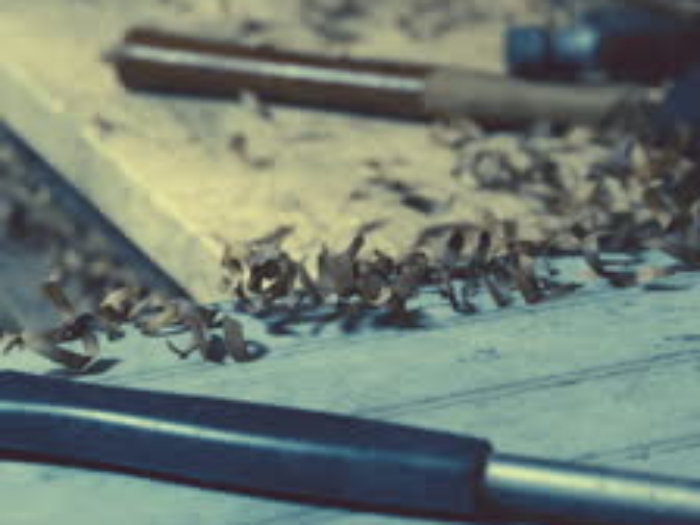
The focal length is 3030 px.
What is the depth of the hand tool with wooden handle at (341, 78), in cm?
118.2
